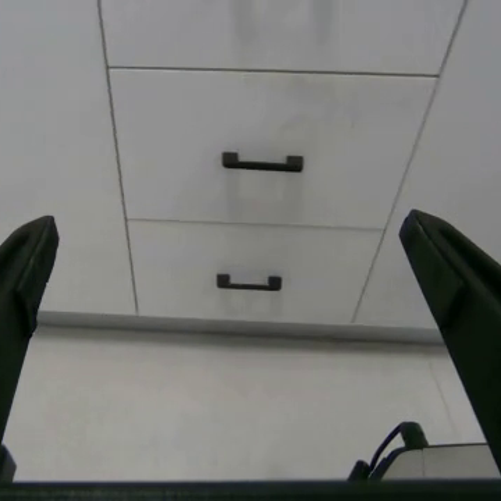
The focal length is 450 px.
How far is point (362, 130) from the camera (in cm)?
55.0
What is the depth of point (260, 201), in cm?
62.1
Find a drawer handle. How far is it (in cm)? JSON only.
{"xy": [292, 166], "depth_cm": 56.7}
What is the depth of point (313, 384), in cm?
81.2
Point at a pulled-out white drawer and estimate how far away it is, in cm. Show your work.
Position in the image: (311, 35)
Endpoints: (106, 37), (450, 37)
Apparent span = 450 - 106 = 344 px
Actual span: about 37.0 cm
Depth = focal length * actual span / apparent span = 450 * 37.0 / 344 = 48.4 cm
